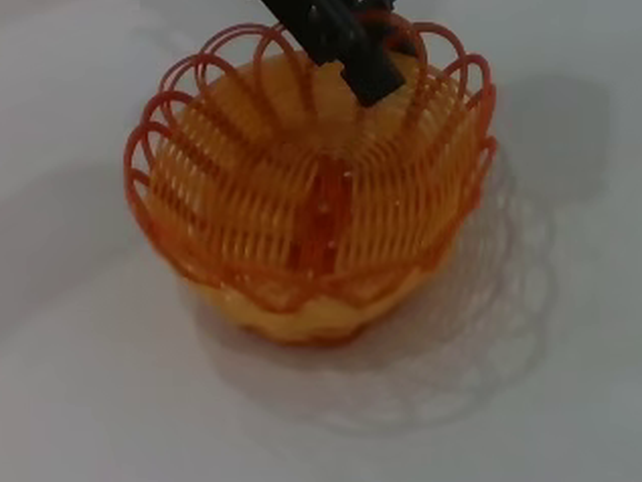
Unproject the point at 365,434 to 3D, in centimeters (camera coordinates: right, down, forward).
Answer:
(1.3, 5.7, 36.2)

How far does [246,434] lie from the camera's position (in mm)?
366

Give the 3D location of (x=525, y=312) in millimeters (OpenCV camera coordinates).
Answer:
(68, 24, 403)

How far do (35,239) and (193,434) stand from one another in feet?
0.42

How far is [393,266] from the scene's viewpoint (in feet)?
1.27

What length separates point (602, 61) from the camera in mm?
546

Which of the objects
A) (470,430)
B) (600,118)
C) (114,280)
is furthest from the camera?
(600,118)

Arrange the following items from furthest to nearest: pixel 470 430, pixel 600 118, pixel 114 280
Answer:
1. pixel 600 118
2. pixel 114 280
3. pixel 470 430

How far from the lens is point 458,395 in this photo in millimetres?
372

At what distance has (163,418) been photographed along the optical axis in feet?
1.23

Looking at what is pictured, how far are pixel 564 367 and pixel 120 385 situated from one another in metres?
0.14

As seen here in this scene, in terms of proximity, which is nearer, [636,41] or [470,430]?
[470,430]

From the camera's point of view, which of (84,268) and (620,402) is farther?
(84,268)

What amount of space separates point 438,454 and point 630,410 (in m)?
0.06

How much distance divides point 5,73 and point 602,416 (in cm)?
34.3

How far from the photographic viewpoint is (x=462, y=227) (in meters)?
0.45

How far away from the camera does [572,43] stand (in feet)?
1.85

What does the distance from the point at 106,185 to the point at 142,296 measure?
0.08m

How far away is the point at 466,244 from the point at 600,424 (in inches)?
3.95

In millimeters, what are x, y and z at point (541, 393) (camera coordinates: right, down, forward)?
(67, 46, 370)

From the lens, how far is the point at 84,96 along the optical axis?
0.56 metres

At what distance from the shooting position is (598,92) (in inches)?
20.59
